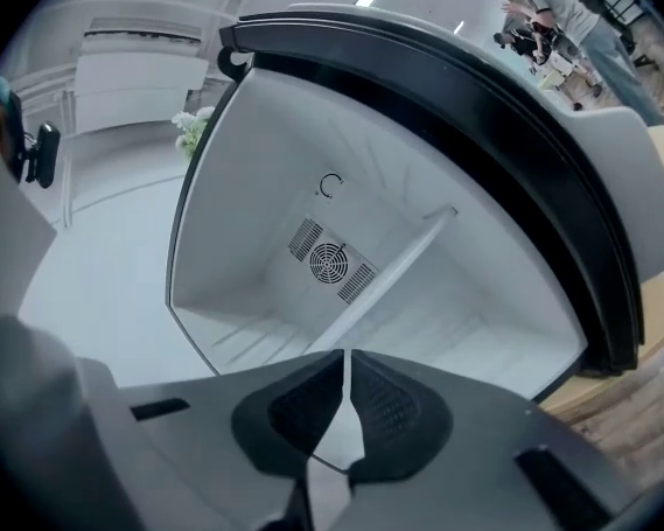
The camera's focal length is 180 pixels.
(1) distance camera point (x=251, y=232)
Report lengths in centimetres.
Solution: Roughly 30.9 cm from the viewpoint.
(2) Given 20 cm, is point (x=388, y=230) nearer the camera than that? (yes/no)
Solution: No
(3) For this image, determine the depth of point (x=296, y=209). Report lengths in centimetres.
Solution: I'd say 35.9 cm.
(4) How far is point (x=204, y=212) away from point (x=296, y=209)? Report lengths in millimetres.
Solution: It comes to 187 mm.
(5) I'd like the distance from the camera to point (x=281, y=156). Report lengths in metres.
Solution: About 0.237 m from the camera.
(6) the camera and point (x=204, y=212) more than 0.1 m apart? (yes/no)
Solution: Yes
